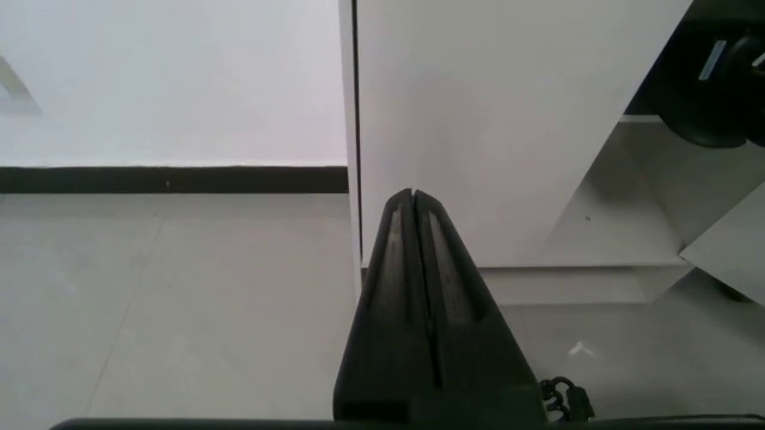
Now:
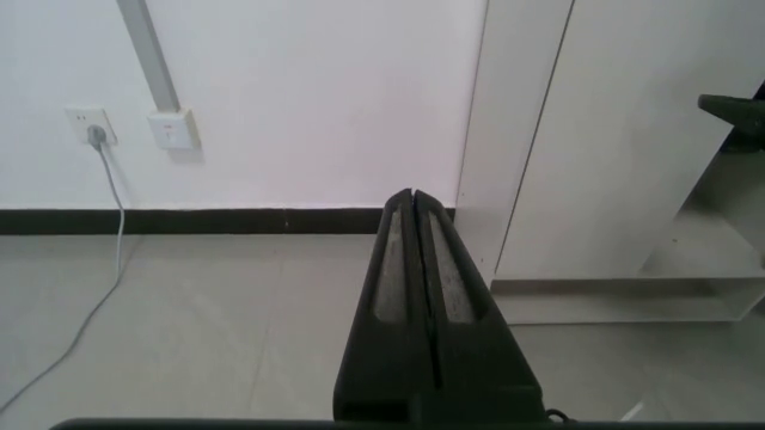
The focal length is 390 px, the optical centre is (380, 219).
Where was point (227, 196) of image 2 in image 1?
[82, 151]
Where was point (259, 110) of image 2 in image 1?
[80, 46]
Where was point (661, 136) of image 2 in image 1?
[537, 98]
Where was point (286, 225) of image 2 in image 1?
[161, 183]
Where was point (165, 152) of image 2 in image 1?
out of view
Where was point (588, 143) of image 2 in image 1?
[431, 108]
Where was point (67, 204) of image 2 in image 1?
out of view
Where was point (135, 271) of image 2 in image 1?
out of view
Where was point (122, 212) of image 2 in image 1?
out of view
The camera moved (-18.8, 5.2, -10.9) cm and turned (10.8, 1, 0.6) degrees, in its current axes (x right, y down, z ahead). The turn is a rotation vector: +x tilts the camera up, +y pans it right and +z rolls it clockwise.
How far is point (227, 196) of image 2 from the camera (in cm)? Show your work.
Same point in image 1: (82, 151)
Lens distortion: small
Without the rotation = (82, 151) rotated by (-10.8, -1, -0.6) degrees = (75, 228)
Shift in x = 75 - 227 = -152 px
Pixels from centre = 75 - 380 = -305 px
Depth = (focal length * move right - pixels from centre * move ahead) / shift = (390 * (-18.8) - (-305) * (-10.9)) / (-152) = (-7332 - 3324.5) / (-152) = -10656.5 / (-152) = 70.1 cm
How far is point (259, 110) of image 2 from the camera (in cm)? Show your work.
Same point in image 1: (80, 46)
Lens distortion: small
Without the rotation = (80, 46) rotated by (-10.8, -1, -0.6) degrees = (87, 129)
Shift in x = 87 - 259 = -172 px
Pixels from centre = 87 - 380 = -293 px
Depth = (focal length * move right - pixels from centre * move ahead) / shift = (390 * (-18.8) - (-293) * (-10.9)) / (-172) = (-7332 - 3193.7) / (-172) = -10525.7 / (-172) = 61.2 cm
